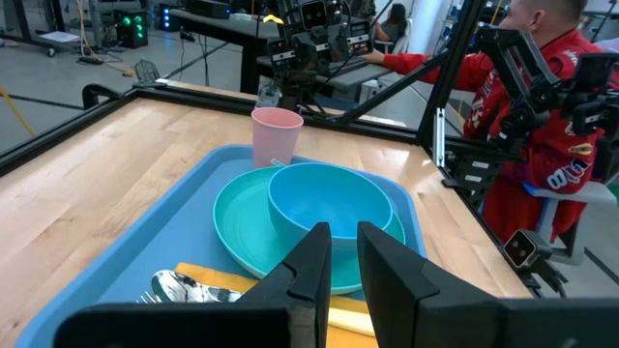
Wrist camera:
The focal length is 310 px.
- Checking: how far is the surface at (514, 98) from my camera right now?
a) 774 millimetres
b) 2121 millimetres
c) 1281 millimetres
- a) 774 millimetres
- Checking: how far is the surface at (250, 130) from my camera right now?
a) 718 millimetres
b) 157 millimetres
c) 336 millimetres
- a) 718 millimetres
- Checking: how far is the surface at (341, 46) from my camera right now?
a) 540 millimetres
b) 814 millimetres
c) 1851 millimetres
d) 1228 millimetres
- a) 540 millimetres
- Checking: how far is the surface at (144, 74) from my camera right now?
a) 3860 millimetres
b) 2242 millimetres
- b) 2242 millimetres
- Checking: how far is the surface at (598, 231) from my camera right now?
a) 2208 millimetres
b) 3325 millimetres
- a) 2208 millimetres
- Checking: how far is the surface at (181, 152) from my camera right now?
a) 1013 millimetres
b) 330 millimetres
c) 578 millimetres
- c) 578 millimetres
